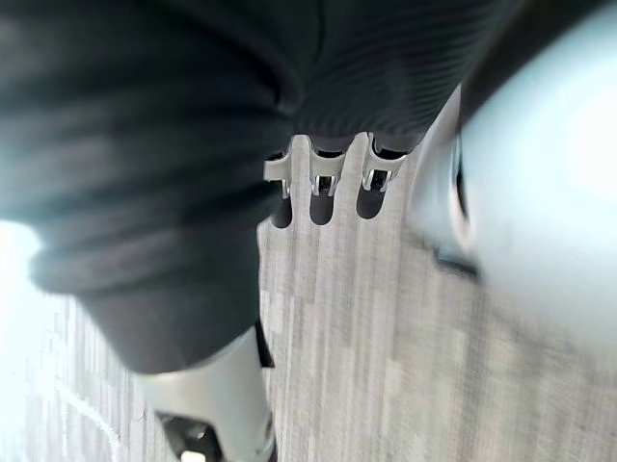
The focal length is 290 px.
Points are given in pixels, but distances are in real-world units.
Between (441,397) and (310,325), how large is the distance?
311 mm

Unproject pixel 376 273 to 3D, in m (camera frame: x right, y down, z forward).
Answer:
(0.163, 0.066, 0.631)

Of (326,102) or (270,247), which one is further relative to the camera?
(270,247)

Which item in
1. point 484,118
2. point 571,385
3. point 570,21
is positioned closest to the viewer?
point 570,21

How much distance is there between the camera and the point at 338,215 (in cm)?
67.5

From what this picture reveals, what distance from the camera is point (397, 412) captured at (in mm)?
616

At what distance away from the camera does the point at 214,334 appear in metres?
0.063

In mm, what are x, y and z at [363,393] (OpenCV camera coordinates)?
(141, 337, 658)

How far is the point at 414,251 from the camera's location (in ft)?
1.907

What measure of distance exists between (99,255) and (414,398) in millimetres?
682

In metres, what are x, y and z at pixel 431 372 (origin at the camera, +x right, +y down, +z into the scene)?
(0.255, 0.252, 0.573)

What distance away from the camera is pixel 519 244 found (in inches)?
7.35

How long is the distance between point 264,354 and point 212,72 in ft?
0.218

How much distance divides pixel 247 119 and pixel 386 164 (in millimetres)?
114

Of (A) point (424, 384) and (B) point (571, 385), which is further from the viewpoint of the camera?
(A) point (424, 384)

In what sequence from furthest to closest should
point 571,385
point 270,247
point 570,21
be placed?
point 270,247 → point 571,385 → point 570,21

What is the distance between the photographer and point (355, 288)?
662 mm

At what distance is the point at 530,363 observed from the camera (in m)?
0.480

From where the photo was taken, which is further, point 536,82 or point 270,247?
point 270,247

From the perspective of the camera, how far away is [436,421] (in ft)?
1.878

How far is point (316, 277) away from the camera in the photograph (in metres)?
0.719

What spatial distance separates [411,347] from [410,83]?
61.0 cm
